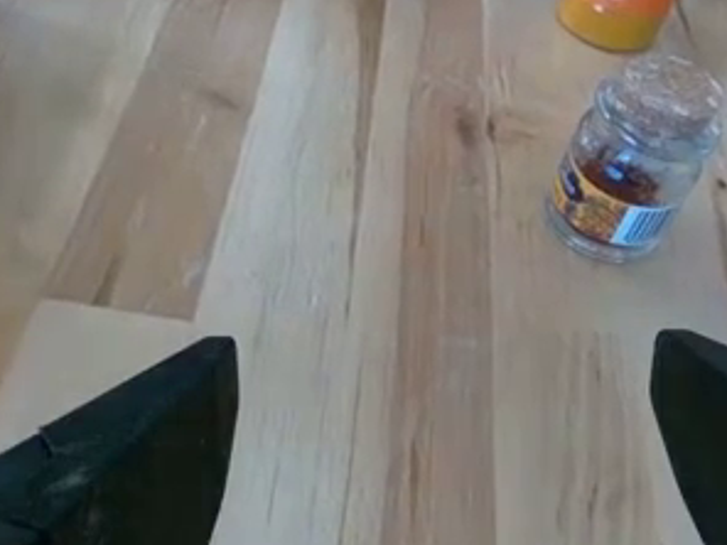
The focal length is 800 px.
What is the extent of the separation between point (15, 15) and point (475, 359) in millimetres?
220

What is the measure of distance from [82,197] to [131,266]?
3.3 cm

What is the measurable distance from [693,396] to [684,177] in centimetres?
16.6

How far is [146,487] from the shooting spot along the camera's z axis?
7.5cm

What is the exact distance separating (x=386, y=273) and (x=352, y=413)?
0.051 metres

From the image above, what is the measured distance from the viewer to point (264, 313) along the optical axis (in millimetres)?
234

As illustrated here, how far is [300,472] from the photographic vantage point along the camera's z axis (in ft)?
0.674

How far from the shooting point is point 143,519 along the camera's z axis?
2.96 inches

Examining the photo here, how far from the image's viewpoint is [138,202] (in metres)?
0.253

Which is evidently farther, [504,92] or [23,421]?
[504,92]

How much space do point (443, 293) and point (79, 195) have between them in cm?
11.9

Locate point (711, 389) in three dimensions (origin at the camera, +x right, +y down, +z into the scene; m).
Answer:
(0.039, 0.013, 0.090)

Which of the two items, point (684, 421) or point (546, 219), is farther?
point (546, 219)

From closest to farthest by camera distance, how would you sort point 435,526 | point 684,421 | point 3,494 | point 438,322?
point 3,494 < point 684,421 < point 435,526 < point 438,322

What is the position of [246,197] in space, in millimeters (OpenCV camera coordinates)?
(-38, -25, 261)

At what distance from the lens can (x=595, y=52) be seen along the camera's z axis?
343 millimetres

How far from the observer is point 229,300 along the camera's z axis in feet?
0.771

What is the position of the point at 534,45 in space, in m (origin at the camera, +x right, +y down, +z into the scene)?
(0.074, -0.099, 0.341)

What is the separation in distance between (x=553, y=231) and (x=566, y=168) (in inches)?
0.91

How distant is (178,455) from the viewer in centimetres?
8.4

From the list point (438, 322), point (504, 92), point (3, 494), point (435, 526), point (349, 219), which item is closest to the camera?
point (3, 494)

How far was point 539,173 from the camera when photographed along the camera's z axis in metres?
0.289

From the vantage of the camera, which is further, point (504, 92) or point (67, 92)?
point (504, 92)
